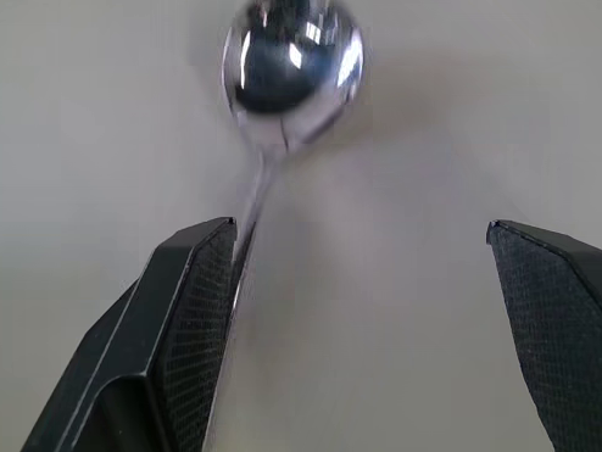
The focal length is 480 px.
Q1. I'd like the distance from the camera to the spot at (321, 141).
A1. I'd say 143 millimeters.

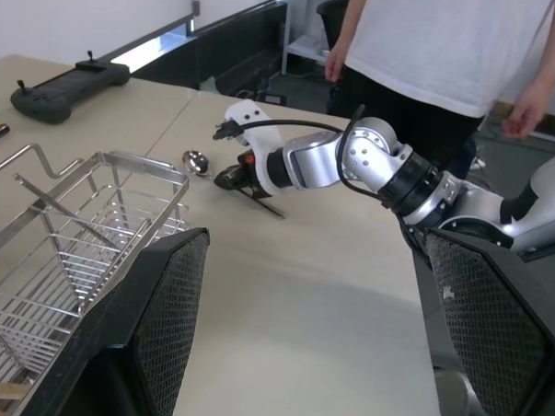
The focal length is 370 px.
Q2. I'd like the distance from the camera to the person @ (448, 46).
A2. I'd say 810 millimeters.

